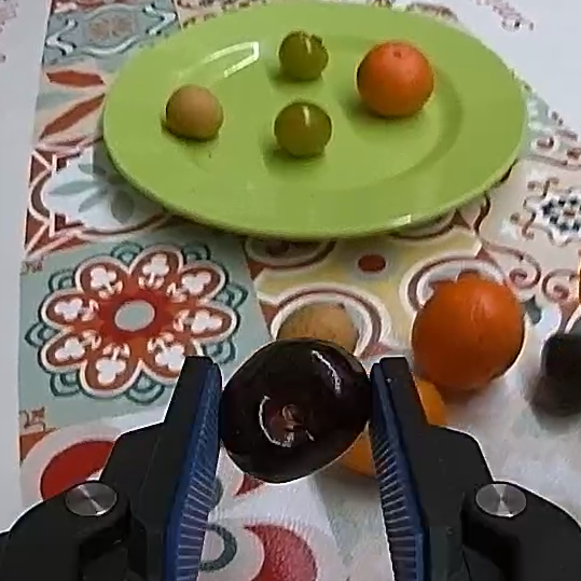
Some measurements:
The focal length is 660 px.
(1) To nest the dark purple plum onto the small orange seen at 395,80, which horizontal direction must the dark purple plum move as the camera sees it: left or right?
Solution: right
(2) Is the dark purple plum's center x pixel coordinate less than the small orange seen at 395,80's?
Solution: yes
